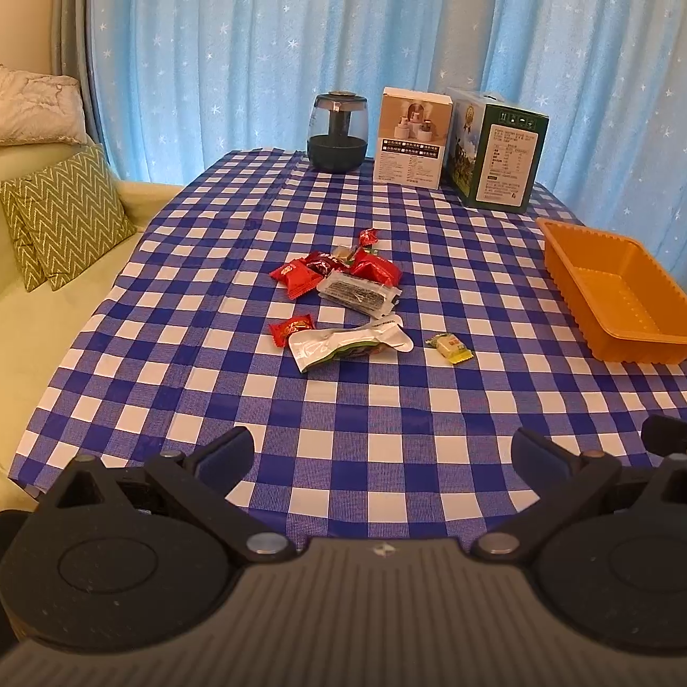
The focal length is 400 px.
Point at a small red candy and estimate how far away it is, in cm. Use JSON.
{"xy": [283, 330], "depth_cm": 37.9}
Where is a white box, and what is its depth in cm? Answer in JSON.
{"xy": [412, 118], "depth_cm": 65.4}
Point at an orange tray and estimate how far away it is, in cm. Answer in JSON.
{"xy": [630, 311], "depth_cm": 50.7}
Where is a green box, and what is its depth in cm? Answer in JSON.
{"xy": [494, 146], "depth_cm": 61.2}
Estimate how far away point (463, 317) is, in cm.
44.6
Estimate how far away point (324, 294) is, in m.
0.444
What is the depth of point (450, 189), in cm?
75.1
